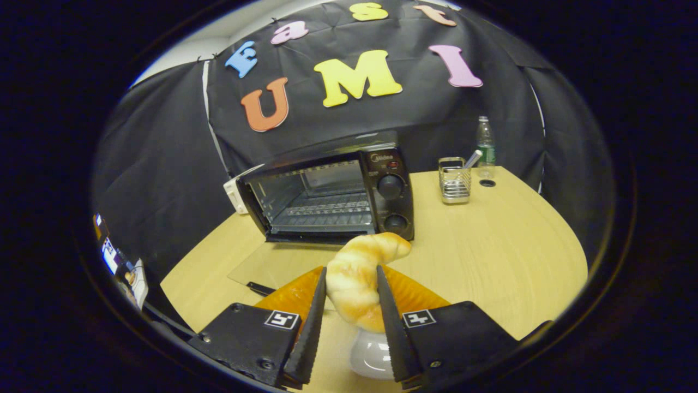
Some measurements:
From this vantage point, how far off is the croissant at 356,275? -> 12.0cm
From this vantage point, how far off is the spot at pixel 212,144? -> 84.1cm
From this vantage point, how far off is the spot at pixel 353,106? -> 66.7cm
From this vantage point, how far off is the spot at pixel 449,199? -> 37.8cm
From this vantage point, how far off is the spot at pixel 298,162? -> 27.2cm
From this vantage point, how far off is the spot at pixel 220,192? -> 91.4cm
